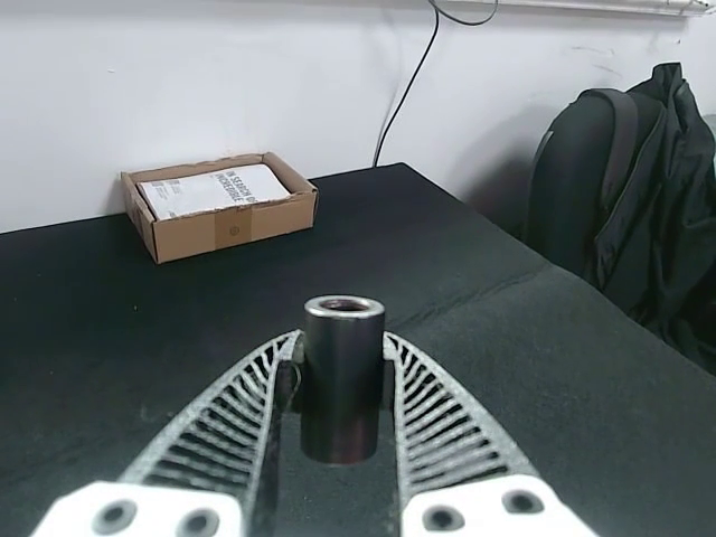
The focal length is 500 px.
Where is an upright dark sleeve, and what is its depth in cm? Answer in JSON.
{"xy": [344, 375], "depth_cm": 12.1}
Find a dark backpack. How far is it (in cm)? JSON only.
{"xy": [632, 190], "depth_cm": 81.2}
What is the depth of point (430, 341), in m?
0.472
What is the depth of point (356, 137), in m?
0.708
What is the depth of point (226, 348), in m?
0.435
